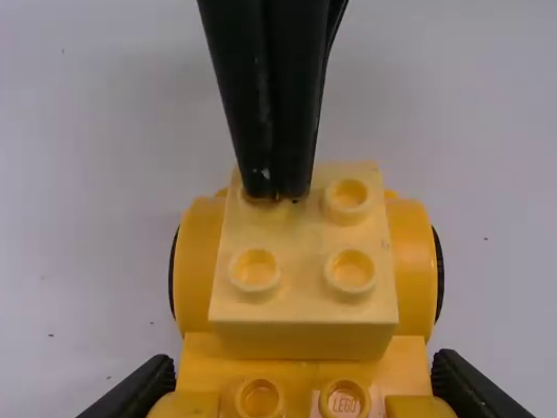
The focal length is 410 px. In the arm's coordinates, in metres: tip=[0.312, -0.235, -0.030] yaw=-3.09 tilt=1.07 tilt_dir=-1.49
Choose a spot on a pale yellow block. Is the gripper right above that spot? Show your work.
Pale yellow block: at (302, 310)
Where the gripper would land: (302, 376)
Gap right in the picture ~ 0.002 m
Gap up in the picture ~ 0.000 m
Picture right, in the arm's axes = (cos(yaw), sin(yaw)) = (cos(-3.09), sin(-3.09)) = (-0.999, -0.052)
Picture up, in the arm's axes = (-sin(yaw), cos(yaw)) = (0.052, -0.999)
Move = gap right * picture right + gap up * picture up = 0.002 * (-0.999, -0.052) + 0.000 * (0.052, -0.999) = (-0.002, 0.000) m
Target = tip + move = (0.312, -0.235) + (-0.002, 0.000) = (0.310, -0.235) m
Length of the move = sqrt((-0.002)**2 + 0.000**2) = 0.002 m
Lined up (within 0.02 m)? 0.002 < 0.02, so yes
